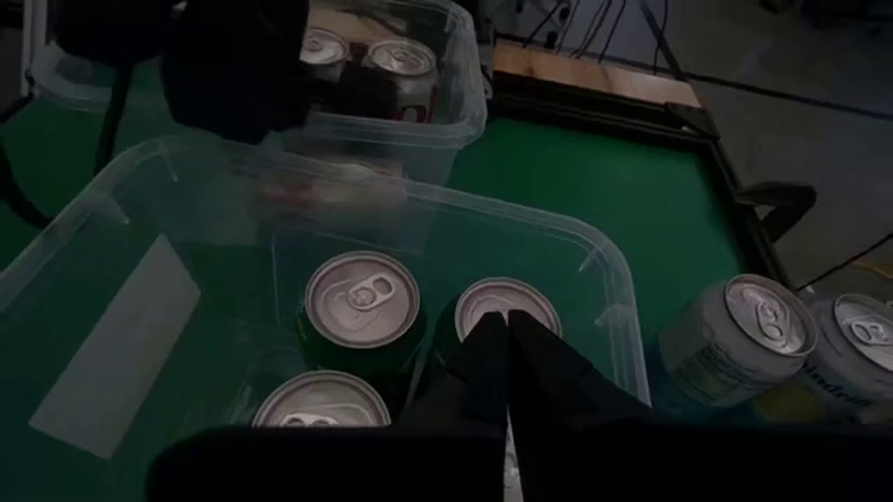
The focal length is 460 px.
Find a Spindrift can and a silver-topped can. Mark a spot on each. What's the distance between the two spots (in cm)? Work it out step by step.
Spindrift can: at (736, 343), depth ≈ 25.4 cm
Silver-topped can: at (324, 399), depth ≈ 18.7 cm
Gap across the image ≈ 21.2 cm
Depth gap = 25.4 − 18.7 = 6.7 cm
Distance = √(gap across the image² + depth gap²) = √(21.2² + 6.7²) = 22.2 cm
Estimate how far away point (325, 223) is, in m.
0.265
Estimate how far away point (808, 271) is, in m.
1.731
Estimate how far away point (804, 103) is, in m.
2.642
